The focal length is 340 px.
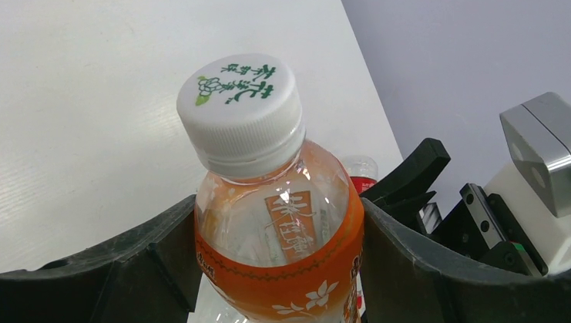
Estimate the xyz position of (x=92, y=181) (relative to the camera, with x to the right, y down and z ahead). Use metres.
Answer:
(-0.179, 0.019, 0.311)

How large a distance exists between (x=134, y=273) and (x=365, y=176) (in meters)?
0.471

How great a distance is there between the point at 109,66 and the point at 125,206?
0.461 ft

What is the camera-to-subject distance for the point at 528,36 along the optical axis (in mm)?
527

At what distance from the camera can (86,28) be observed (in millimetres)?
329

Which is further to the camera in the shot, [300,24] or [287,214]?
[300,24]

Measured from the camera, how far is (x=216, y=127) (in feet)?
0.280

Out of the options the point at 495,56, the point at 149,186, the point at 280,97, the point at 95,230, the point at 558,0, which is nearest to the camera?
the point at 280,97

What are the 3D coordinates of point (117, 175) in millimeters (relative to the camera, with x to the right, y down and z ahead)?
(-163, 14, 326)

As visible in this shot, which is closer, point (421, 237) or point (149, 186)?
point (421, 237)

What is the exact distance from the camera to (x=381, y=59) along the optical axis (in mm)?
682

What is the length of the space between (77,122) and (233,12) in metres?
0.252

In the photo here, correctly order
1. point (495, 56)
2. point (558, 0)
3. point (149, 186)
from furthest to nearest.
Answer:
1. point (495, 56)
2. point (558, 0)
3. point (149, 186)

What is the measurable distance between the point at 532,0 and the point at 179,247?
0.634 m

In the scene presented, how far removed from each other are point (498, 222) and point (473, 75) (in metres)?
0.513

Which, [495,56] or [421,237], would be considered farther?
[495,56]

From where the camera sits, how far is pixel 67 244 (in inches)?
11.44

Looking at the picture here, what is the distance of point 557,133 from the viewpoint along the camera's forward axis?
0.443 feet

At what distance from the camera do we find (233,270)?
10.8 centimetres

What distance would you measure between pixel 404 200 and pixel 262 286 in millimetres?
143

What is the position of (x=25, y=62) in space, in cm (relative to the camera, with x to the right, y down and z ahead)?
(-22.5, -8.6, 29.1)

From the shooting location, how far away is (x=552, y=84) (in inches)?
21.31

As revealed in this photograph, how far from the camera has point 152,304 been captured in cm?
8.9
